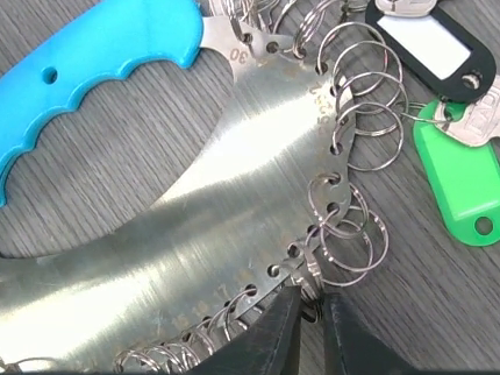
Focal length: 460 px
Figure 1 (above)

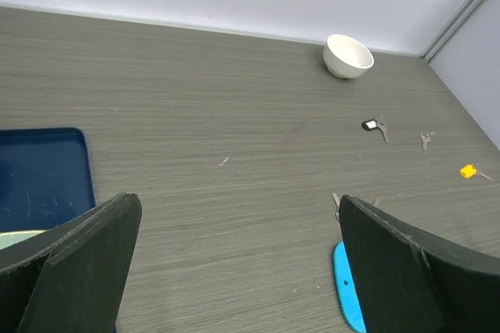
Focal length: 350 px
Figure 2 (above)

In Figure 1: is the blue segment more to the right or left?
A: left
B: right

A: left

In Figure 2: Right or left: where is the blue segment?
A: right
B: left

A: right

